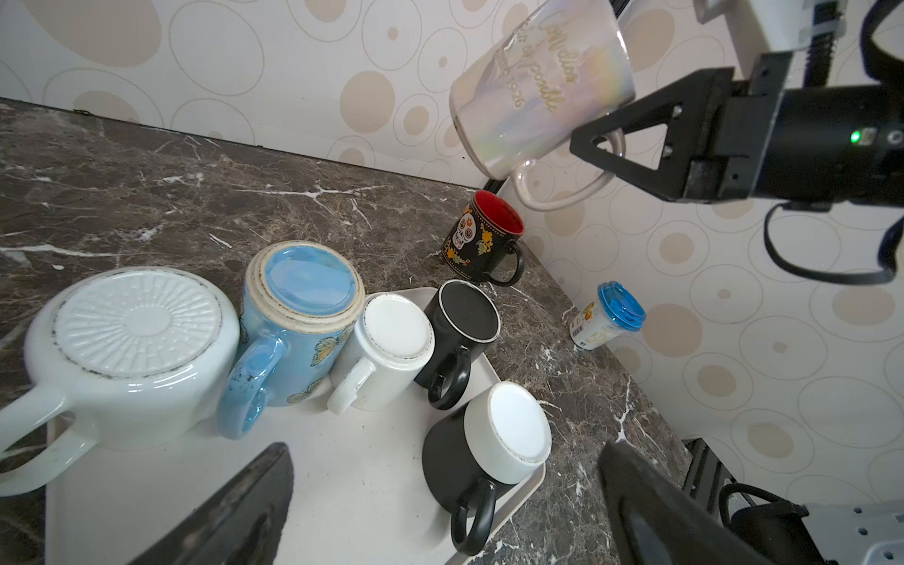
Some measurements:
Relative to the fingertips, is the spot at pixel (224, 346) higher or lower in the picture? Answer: higher
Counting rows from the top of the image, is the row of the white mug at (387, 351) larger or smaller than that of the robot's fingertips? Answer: smaller
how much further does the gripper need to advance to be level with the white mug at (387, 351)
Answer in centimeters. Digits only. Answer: 15.8
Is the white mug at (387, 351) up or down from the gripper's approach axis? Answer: down
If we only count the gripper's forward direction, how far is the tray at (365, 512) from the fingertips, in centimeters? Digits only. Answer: 9.3
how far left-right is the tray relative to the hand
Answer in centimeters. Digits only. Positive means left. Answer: 6.6
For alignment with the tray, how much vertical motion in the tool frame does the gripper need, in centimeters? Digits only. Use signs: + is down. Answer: 18.7
